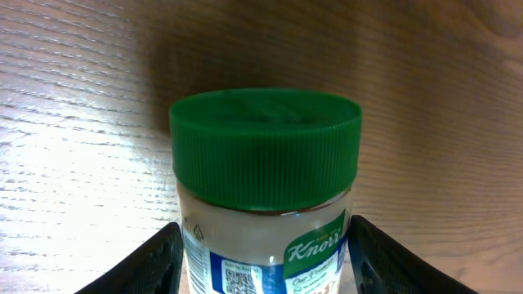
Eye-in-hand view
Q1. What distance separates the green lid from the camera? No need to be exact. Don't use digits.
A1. Six centimetres

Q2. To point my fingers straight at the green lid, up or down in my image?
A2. Up

